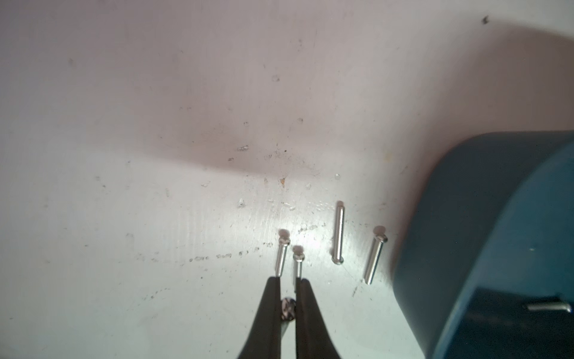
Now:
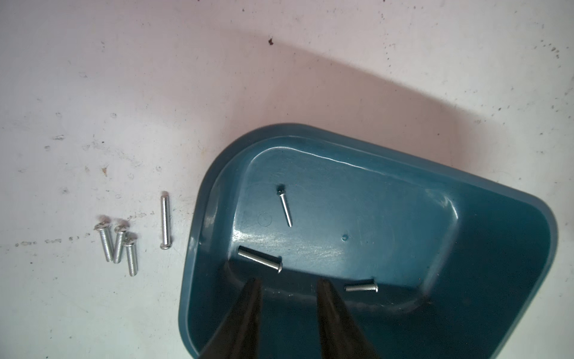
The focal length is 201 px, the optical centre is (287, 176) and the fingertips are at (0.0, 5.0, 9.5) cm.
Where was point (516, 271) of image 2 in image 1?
out of view
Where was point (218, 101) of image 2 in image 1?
[413, 96]
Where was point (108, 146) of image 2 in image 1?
[290, 155]
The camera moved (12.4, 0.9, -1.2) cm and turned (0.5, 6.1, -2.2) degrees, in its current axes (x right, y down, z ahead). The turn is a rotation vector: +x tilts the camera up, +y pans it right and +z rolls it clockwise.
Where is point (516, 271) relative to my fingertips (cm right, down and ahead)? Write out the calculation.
Same point in image 1: out of view, so can't triangulate
Depth ~ 15.8 cm
Right of the camera ~ 18.1 cm
Down from the camera ~ 7.0 cm
From the fingertips = (right, down, depth) - fingertips = (18.1, 7.0, 15.8) - (0.0, 5.0, 9.5) = (18.1, 2.0, 6.3) cm
Between the fingers? no
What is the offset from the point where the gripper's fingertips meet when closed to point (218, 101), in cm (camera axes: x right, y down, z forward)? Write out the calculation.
Same point in image 1: (413, 96)
Lens distortion: small
Without the rotation = (413, 96) rotated by (-0.5, -6.1, 2.2) degrees = (387, 107)
Parallax in x = 387 - 218 = 169 px
Pixels from centre = 387 - 287 = 100 px
Depth = (focal length * move right - pixels from centre * move ahead) / parallax = (201 * 12.4 - 100 * (-1.2)) / 169 = (2492.4 - (-120)) / 169 = 2612.4 / 169 = 15.5 cm
Right of the camera ~ -5.3 cm
Down from the camera ~ -5.4 cm
From the fingertips = (right, down, depth) - fingertips = (-5.3, -5.4, 15.5) - (0.0, 5.0, 9.5) = (-5.3, -10.4, 6.0) cm
Between the fingers? no
